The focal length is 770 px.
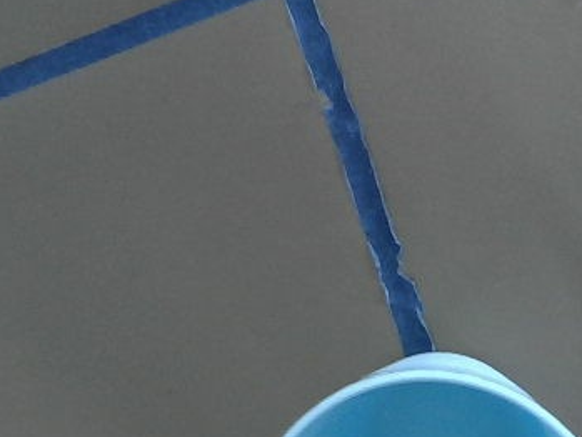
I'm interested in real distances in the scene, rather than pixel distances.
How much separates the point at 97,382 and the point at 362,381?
8.8cm

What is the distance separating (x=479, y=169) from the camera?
0.23 meters

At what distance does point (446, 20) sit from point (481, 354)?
0.340 ft

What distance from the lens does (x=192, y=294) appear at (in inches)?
9.98

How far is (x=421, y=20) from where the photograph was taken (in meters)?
0.24

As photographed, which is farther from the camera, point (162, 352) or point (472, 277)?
point (162, 352)

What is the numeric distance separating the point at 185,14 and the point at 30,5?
0.180 ft

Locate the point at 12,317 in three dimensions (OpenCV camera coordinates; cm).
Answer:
(-9.1, 3.2, 26.7)

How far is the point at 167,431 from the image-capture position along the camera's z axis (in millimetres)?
255

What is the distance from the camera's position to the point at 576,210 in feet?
0.74

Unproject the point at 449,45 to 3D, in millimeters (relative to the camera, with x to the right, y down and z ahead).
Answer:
(49, -54, 235)

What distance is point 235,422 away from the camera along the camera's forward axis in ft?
0.82

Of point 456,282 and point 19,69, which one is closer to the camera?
point 456,282

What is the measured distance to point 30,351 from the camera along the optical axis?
0.27 metres

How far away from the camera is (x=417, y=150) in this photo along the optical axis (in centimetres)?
23.7

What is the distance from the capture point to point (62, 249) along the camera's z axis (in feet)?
0.86

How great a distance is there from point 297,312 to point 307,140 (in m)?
0.05

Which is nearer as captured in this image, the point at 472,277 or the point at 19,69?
the point at 472,277

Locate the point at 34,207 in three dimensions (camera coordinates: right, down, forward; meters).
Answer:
(-0.085, -0.004, 0.265)

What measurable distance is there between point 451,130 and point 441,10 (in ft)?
0.12
